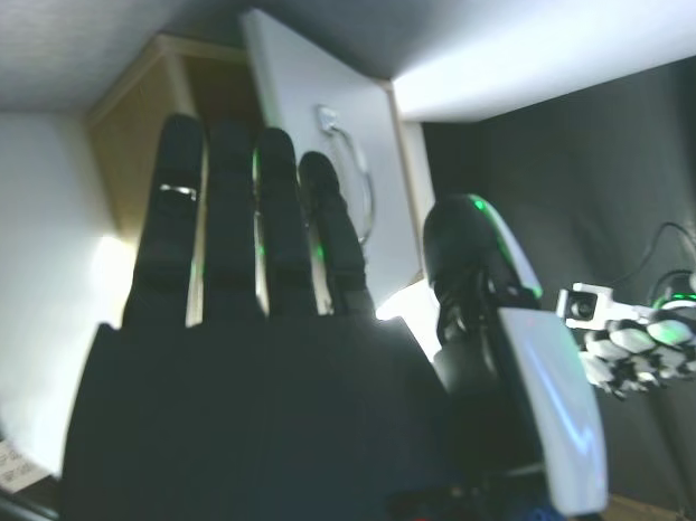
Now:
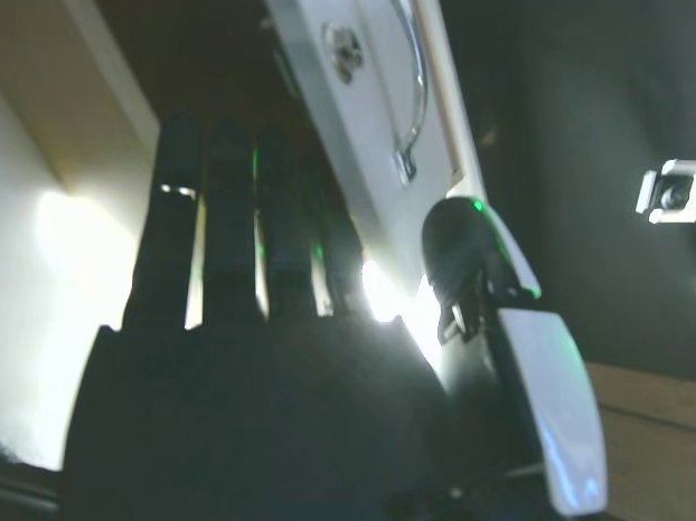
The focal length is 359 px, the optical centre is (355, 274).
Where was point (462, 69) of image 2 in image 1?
[444, 197]
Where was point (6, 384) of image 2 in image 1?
[27, 377]
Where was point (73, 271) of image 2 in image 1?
[107, 298]
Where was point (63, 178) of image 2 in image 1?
[122, 227]
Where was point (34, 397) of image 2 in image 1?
[44, 394]
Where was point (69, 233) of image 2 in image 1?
[114, 268]
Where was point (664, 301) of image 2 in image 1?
[613, 417]
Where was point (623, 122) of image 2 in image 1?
[571, 255]
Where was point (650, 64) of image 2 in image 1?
[590, 212]
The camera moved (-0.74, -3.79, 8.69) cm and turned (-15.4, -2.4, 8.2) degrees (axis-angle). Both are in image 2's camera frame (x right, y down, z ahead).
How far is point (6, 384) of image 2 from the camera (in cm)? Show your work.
In image 1: (27, 377)
Lens distortion: too large to triangulate
Estimated depth: about 26.8 cm
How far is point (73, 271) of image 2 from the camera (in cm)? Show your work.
In image 1: (107, 298)
Lens distortion: too large to triangulate
Estimated depth: about 30.5 cm
